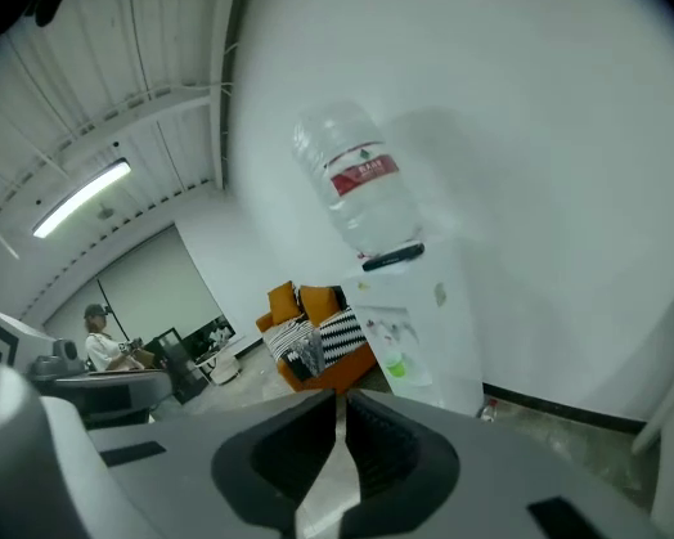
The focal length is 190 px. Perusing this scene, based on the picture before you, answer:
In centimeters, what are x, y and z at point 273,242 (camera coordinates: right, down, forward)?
(-76.5, -33.3, 230.2)

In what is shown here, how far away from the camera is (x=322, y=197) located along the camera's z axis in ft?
2.02

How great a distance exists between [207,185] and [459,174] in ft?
11.17

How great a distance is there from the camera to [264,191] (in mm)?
1800

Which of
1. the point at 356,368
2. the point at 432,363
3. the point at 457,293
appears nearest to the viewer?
the point at 432,363

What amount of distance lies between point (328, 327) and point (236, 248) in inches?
94.83

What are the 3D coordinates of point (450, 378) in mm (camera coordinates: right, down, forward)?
(386, 362, 535)

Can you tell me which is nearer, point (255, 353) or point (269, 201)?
point (269, 201)

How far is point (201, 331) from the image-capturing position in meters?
2.61

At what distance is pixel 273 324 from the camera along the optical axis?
2.28 metres

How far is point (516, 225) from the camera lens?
1.395 ft

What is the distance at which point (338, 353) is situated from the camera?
1003 mm

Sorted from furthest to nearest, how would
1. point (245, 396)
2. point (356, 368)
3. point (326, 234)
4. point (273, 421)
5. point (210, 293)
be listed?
point (210, 293)
point (245, 396)
point (326, 234)
point (356, 368)
point (273, 421)

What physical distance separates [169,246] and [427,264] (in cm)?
345.0

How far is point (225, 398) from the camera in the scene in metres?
1.87

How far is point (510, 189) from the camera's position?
404 mm

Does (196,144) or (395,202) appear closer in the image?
(395,202)

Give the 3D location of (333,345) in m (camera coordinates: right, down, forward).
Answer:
(-0.019, 0.410, 1.002)

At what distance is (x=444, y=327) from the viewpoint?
1.737 feet

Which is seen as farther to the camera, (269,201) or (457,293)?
(269,201)

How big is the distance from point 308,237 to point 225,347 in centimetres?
236.0

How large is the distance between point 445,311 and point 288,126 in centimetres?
130.2

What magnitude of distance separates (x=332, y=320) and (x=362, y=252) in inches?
23.39
